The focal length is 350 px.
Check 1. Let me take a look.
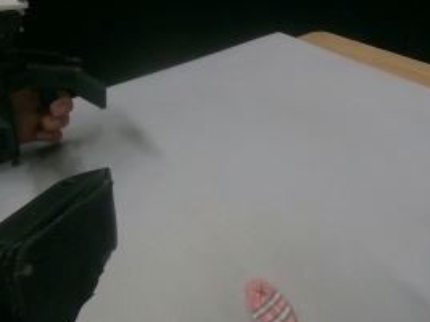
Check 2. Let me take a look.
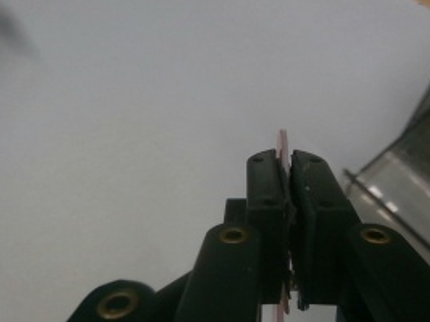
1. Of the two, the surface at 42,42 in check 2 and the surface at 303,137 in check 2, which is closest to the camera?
the surface at 303,137 in check 2
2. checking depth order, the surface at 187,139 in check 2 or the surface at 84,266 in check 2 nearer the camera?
the surface at 84,266 in check 2
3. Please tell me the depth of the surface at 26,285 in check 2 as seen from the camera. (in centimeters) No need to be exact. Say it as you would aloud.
twenty-two centimetres
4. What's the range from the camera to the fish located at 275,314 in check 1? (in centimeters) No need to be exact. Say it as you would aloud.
twenty-two centimetres
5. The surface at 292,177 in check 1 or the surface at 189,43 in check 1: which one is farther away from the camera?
the surface at 189,43 in check 1
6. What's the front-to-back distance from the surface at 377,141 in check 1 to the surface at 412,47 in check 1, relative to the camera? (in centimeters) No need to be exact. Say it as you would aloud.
one hundred fifteen centimetres
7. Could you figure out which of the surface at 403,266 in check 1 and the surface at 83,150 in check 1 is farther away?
the surface at 83,150 in check 1
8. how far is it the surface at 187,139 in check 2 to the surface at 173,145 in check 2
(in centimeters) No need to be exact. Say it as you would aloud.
one centimetre
